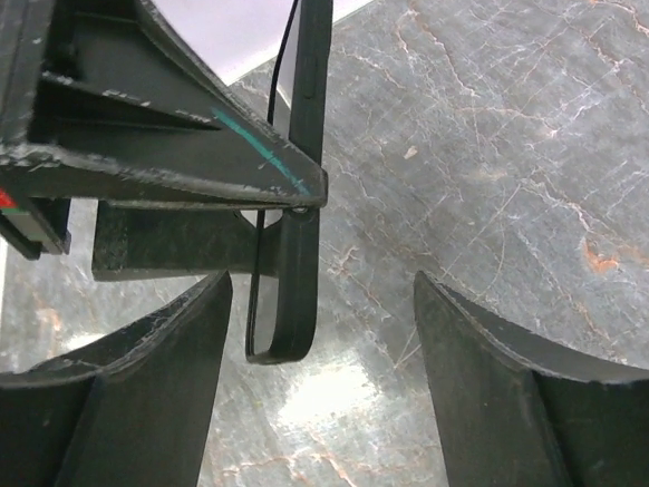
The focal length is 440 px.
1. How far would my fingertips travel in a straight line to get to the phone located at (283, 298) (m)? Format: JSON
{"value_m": 0.024}
